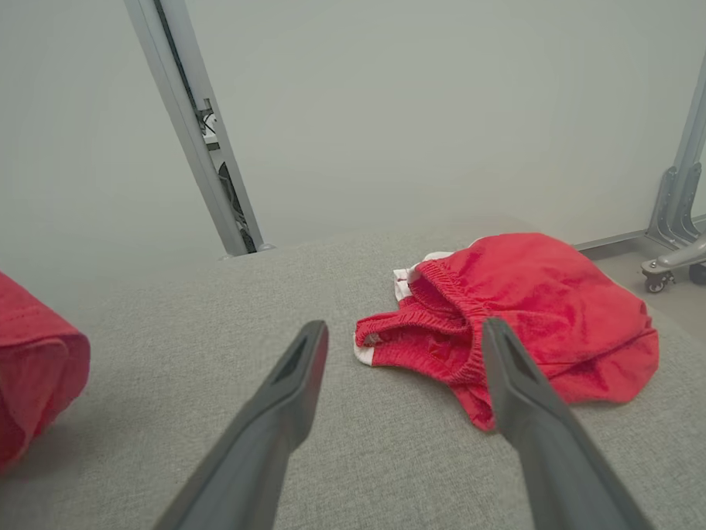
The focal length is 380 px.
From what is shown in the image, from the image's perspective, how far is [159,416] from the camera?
24.6 centimetres

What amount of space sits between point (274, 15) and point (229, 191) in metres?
0.286

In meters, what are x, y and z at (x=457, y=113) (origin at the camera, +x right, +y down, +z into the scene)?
(0.190, -0.276, 0.705)

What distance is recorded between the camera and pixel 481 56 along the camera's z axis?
2.188ft

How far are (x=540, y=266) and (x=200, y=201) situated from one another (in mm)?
614

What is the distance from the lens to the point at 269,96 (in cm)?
65.3

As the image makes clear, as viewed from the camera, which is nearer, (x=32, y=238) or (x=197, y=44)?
(x=197, y=44)

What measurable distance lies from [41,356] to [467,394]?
0.220 metres

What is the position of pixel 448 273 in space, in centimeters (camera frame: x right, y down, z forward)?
(6.8, 0.6, 26.9)

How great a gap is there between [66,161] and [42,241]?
14.7 centimetres

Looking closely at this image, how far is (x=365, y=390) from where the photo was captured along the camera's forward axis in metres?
0.238

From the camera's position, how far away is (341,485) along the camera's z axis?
190 millimetres

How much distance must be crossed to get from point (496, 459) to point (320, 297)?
199mm

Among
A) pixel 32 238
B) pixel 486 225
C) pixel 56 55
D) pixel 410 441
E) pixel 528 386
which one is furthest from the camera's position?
pixel 32 238

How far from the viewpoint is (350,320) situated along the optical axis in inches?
11.90

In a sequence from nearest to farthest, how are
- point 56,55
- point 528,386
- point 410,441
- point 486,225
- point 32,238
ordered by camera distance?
point 528,386 < point 410,441 < point 486,225 < point 56,55 < point 32,238

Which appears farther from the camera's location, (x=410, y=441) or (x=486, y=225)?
(x=486, y=225)

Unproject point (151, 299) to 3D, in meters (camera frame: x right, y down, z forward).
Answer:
(-0.194, 0.034, 0.392)

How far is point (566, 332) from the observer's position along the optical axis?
0.690ft

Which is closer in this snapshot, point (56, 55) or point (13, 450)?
point (13, 450)

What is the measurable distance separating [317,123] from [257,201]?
0.176 meters

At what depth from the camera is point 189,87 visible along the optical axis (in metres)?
0.645

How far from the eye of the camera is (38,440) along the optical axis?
0.245 m
